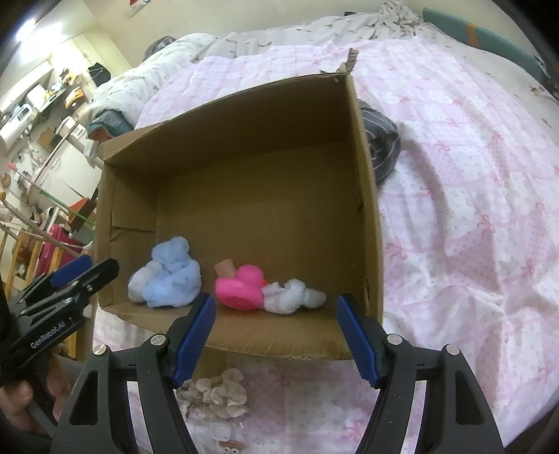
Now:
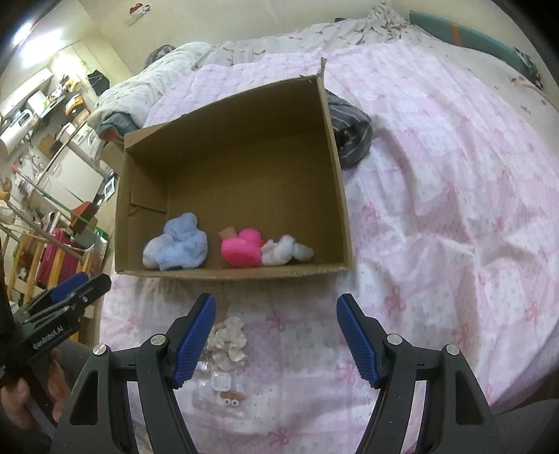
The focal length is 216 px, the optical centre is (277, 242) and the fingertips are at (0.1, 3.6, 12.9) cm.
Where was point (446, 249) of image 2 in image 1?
[477, 306]
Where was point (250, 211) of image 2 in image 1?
[253, 241]
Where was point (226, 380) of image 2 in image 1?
[225, 432]
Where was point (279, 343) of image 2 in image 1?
[283, 398]
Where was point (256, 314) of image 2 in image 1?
[258, 365]
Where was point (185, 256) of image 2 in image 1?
[175, 293]
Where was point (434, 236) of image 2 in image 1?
[464, 284]
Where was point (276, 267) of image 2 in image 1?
[282, 318]
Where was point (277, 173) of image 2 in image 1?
[287, 195]
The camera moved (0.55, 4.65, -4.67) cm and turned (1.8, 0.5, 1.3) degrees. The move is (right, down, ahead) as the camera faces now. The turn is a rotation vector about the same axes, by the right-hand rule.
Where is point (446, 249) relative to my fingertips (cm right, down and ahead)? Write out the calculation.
In image 1: (477, 306)
Lens distortion: too large to triangulate
Estimated depth ~ 16.5 cm
Right of the camera ~ 16.7 cm
Down from the camera ~ 0.7 cm
From the fingertips = (right, down, depth) - fingertips = (16.7, 0.7, 16.5) - (0.1, 3.6, 12.9) = (16.6, -2.9, 3.6) cm
Is that point where the fingertips would close? no
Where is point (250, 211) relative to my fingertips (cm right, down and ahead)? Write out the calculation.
In image 1: (253, 241)
Lens distortion: small
Without the rotation = (253, 241) rotated by (-1.8, -0.5, -1.3) degrees = (251, 248)
Shift in y = 248 - 211 = 37 px
Pixels from centre = 248 - 242 = 6 px
Depth = (focal length * move down - pixels from centre * move ahead) / shift = (216 * 4.65 - 6 * (-4.67)) / 37 = (1004.4 - (-28.02)) / 37 = 1032.42 / 37 = 27.9 cm
Right of the camera = (x - centre x) * depth / focal length = (250 - 277) * 27.9 / 216 = -3.5 cm
Down from the camera = (y - centre y) * depth / focal length = (211 - 242) * 27.9 / 216 = -4.0 cm
From the fingertips = (right, down, depth) - fingertips = (-3.5, -4.0, 27.9) - (0.1, 3.6, 12.9) = (-3.6, -7.6, 15.0) cm
Is that point where the fingertips would close? no
